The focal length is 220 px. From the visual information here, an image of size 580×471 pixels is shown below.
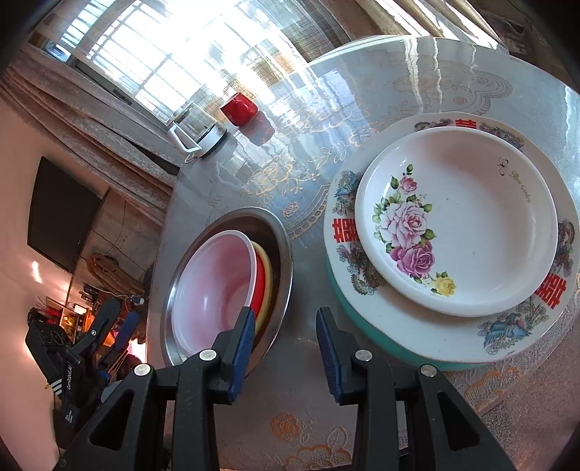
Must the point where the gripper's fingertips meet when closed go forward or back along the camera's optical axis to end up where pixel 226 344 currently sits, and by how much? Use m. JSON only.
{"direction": "back", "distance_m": 0.040}

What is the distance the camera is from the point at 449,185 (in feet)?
0.430

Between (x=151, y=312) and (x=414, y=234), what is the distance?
0.438 metres

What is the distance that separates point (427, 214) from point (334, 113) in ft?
0.875

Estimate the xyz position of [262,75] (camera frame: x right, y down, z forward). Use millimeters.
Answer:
(-109, -858, 820)

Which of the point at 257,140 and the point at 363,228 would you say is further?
the point at 257,140

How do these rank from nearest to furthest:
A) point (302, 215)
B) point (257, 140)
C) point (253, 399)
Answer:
point (253, 399) < point (302, 215) < point (257, 140)

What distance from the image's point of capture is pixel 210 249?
205 mm

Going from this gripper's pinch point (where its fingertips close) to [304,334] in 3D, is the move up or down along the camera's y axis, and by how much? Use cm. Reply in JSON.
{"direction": "down", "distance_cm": 3.0}

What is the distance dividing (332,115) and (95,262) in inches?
75.54

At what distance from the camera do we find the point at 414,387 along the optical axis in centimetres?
6.0

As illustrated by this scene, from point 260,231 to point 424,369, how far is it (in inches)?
6.30

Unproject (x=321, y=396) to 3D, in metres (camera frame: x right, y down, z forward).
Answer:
(0.027, 0.106, 0.138)

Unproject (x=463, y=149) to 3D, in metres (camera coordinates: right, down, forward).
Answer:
(0.145, -0.083, 0.122)

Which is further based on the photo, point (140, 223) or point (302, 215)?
point (140, 223)

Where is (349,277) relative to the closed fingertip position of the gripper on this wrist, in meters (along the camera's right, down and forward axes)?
(0.038, -0.022, 0.001)

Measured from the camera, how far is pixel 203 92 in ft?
2.779

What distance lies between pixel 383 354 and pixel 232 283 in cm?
15.3

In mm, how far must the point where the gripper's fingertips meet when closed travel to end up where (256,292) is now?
27

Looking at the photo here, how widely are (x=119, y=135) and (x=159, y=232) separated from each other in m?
0.786

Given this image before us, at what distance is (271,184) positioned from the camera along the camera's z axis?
307mm

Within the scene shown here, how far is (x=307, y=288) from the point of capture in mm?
192

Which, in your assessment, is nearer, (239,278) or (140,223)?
(239,278)

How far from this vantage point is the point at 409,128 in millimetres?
152

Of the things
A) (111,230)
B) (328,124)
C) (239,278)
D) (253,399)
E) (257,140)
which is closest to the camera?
(253,399)

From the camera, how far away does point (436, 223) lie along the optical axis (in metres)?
0.129

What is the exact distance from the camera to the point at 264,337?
129 mm
